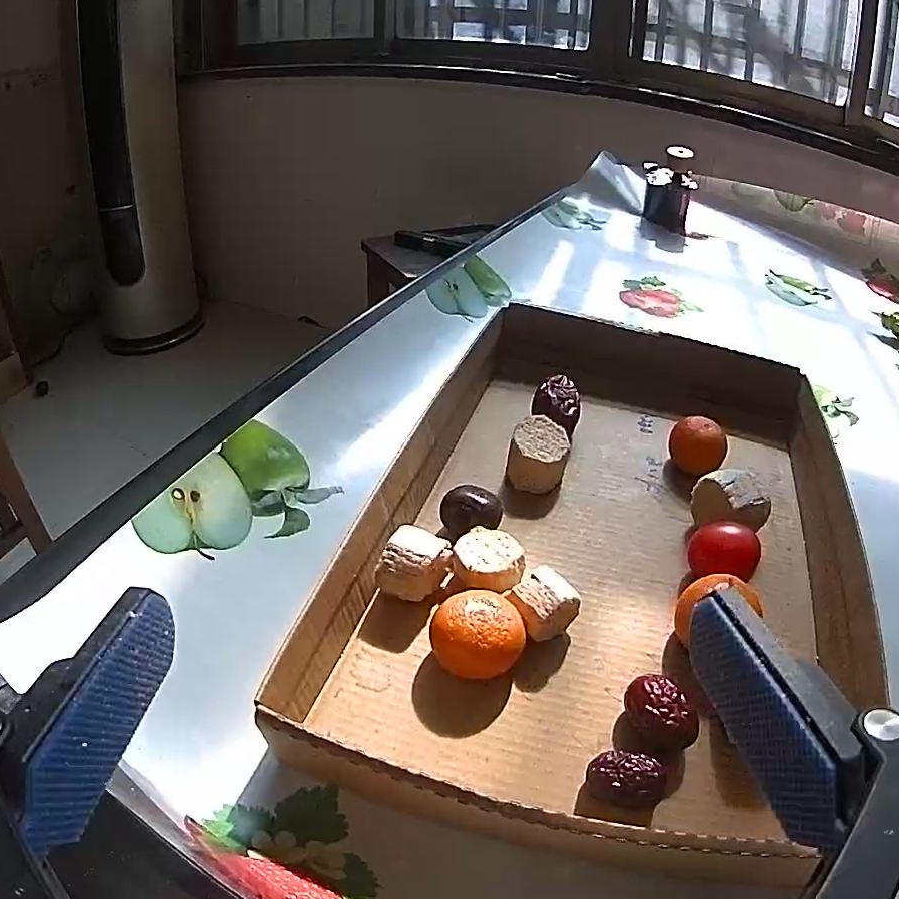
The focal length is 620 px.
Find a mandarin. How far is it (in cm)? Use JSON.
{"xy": [477, 634], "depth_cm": 19.3}
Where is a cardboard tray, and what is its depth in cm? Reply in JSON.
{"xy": [354, 701], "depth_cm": 19.6}
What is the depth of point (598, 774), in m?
0.16
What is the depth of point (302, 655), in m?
0.18
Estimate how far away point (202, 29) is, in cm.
155.8
